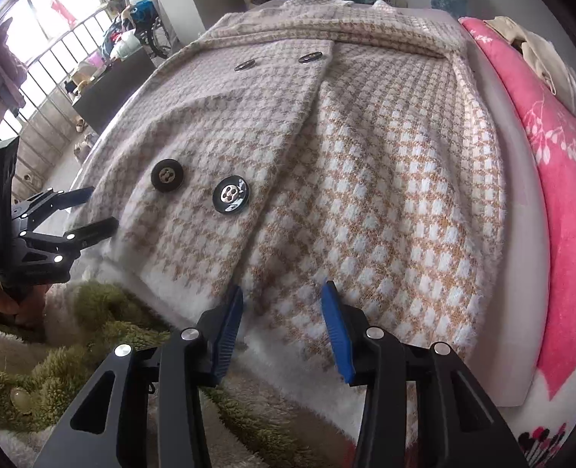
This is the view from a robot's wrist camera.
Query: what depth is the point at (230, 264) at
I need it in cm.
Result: 13.0 centimeters
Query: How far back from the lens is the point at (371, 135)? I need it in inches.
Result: 6.1 inches
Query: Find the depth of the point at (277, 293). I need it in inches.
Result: 5.0 inches
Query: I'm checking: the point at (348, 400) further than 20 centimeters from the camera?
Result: no
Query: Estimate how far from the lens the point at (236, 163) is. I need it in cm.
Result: 15.5 centimeters
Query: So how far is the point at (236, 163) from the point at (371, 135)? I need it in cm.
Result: 10.1 centimeters
